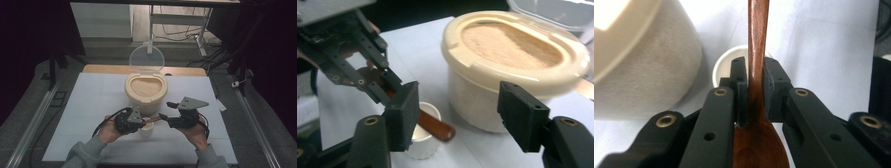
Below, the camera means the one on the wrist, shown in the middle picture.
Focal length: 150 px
Which is farther out, the spot at pixel 560,36 or the spot at pixel 340,111?
=> The spot at pixel 340,111
I want to know how far the spot at pixel 505,35 is from the camera.
=> About 266 millimeters
Guess how far the small white cup located at 422,142 is from the lens.
=> About 193 millimeters
Let me know the depth of the spot at pixel 519,40.
=> About 260 millimeters
Hey, which is nearer the camera, the spot at pixel 436,42 or the spot at pixel 541,23?
=> The spot at pixel 541,23
At what distance from the camera does the spot at pixel 468,133 appear?
=> About 272 millimeters
